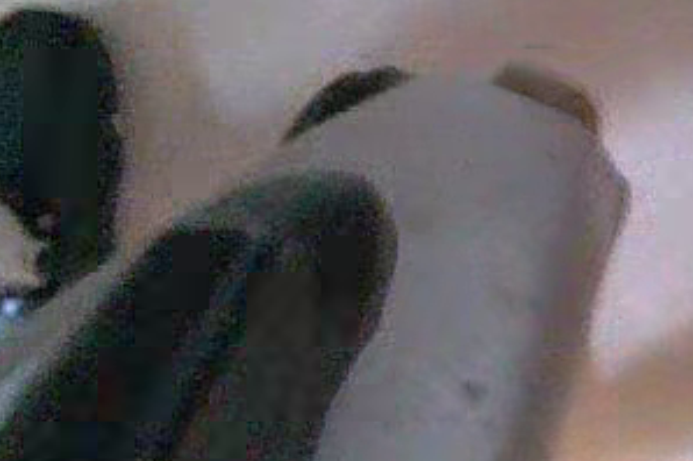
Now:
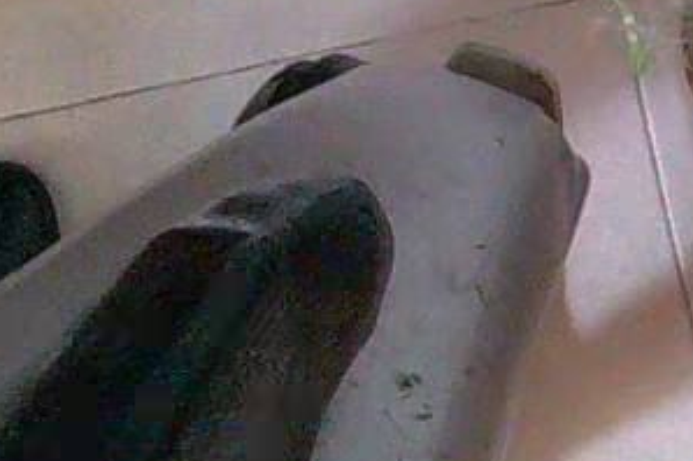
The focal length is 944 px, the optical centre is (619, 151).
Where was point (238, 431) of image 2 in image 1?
on the gripper
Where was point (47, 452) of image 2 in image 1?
on the gripper
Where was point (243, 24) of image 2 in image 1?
out of view
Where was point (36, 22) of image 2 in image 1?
out of view
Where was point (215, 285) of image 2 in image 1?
on the gripper
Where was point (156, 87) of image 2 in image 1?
out of view
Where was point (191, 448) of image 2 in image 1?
on the gripper
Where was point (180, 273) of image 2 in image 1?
on the gripper
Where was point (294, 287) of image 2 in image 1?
on the gripper
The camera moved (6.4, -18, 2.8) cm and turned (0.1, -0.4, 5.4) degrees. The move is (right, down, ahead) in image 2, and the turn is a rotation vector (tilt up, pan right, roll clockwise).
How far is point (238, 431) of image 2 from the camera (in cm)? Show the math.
Same point in image 1: it moves with the camera, so can't triangulate
Estimated depth ≈ 7.2 cm
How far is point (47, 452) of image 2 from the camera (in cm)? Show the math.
Same point in image 1: it moves with the camera, so can't triangulate
Estimated depth ≈ 5.9 cm
